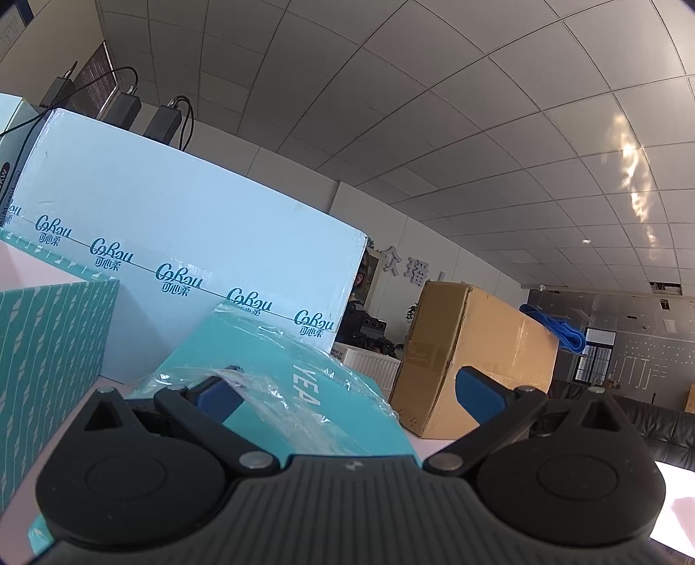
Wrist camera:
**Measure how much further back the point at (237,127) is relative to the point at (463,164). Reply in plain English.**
The extra depth of the point at (237,127) over the point at (463,164) is 0.54 metres.

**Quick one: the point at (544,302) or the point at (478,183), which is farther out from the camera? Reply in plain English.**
Given the point at (478,183) and the point at (544,302), the farther one from the lens is the point at (544,302).

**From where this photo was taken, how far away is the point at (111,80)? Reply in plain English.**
The point at (111,80) sits 2.43 metres from the camera.

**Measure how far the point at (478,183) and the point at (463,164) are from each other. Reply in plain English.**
The point at (478,183) and the point at (463,164) are 0.32 metres apart.

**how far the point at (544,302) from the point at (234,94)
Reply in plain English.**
The distance from the point at (544,302) to the point at (234,94) is 6.15 metres.

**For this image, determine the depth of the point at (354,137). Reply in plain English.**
The z-distance from the camera to the point at (354,137) is 2.99 metres.

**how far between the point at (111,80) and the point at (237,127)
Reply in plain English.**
A straight line from the point at (111,80) to the point at (237,127) would be 1.85 metres long.

